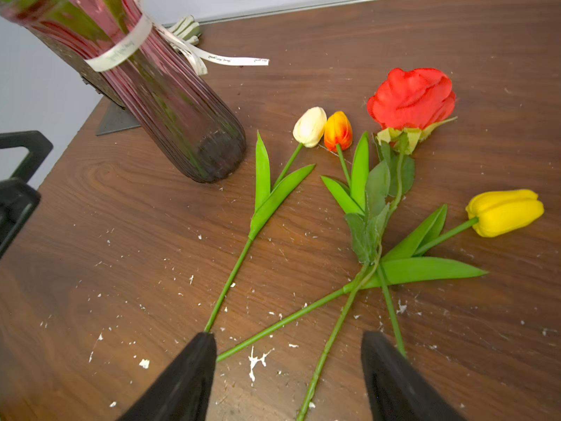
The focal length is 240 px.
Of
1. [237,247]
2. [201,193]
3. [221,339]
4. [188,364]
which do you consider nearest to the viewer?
[188,364]

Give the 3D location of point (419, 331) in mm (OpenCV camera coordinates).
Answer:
(116, 94, 199)

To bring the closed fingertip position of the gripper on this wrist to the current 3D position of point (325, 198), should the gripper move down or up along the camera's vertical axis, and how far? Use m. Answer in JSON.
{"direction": "up", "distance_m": 0.064}

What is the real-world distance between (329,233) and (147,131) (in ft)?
0.748

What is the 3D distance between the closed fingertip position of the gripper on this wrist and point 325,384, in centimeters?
14.6

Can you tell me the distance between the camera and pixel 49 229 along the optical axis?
432 mm

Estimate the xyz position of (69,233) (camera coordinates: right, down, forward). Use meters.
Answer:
(-0.371, 0.038, 0.407)

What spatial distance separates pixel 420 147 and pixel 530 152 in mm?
92

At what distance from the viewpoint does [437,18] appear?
0.336 meters

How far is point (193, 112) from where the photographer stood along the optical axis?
26.1cm

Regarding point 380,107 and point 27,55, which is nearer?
point 380,107

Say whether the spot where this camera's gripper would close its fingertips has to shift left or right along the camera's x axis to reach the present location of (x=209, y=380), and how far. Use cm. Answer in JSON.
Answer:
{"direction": "left", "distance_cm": 2.3}

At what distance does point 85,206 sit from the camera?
16.75 inches

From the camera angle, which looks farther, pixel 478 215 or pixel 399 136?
pixel 399 136

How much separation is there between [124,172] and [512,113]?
21.97 inches

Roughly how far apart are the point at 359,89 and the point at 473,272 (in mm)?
247

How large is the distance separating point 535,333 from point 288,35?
49.4 cm

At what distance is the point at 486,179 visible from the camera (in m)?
0.230

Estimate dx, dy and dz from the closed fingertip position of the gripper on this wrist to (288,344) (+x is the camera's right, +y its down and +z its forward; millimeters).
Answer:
(9, 69, 131)

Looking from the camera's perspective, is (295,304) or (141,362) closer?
(295,304)

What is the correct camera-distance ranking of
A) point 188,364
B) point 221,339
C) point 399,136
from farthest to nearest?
point 221,339 > point 399,136 > point 188,364

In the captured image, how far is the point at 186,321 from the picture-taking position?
267mm

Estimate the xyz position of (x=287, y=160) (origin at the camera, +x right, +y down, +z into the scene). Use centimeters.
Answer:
(1.0, -6.3, 31.8)

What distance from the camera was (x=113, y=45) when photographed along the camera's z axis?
0.633 feet

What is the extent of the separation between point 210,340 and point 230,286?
0.645 feet

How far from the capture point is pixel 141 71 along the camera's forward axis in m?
0.214

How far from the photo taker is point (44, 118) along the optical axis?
0.517 m
